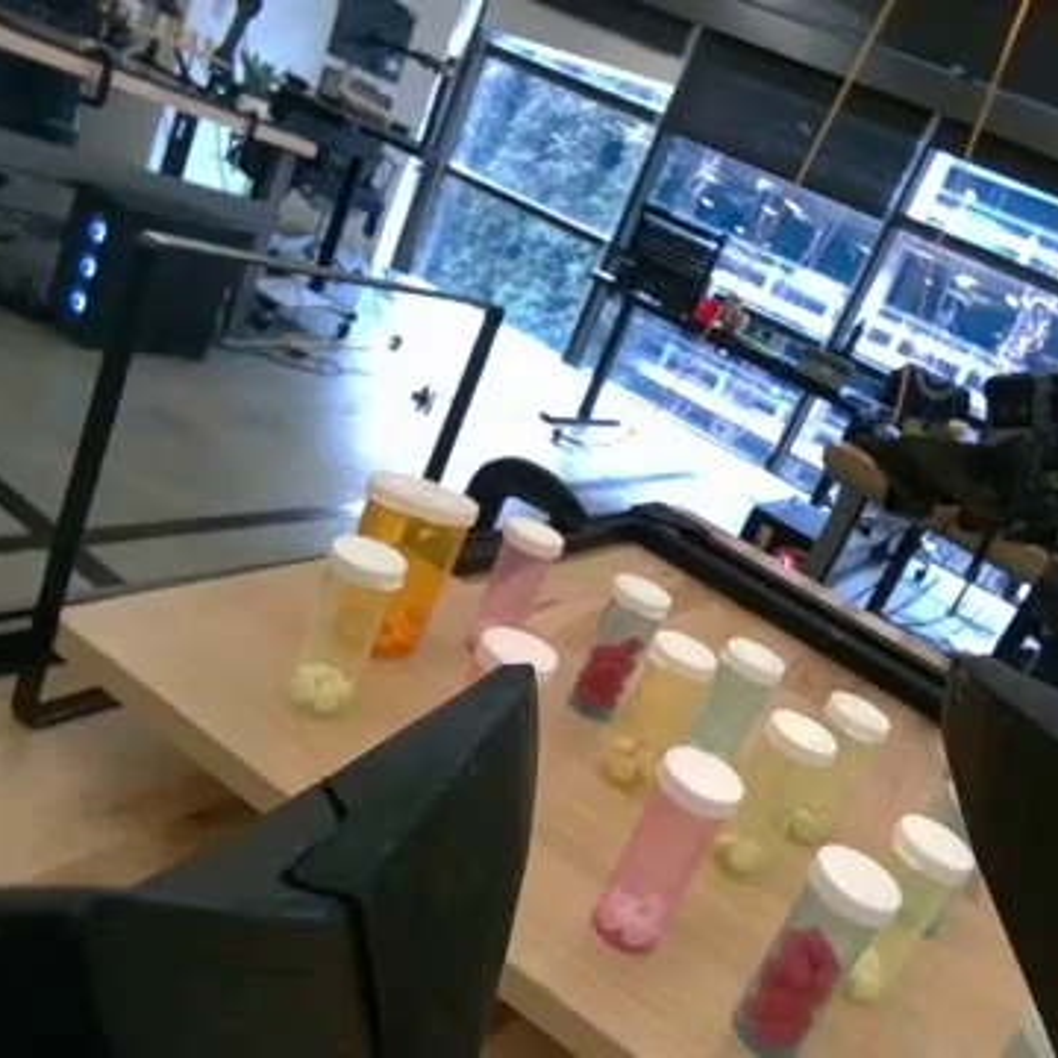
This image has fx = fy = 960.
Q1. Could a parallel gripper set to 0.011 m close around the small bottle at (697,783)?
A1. no

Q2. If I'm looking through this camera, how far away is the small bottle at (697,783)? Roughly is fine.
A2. 0.28 m

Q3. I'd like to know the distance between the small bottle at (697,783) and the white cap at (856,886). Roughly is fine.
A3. 0.05 m

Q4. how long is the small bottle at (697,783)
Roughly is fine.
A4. 0.07 m

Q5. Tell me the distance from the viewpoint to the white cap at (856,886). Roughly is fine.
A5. 0.27 m

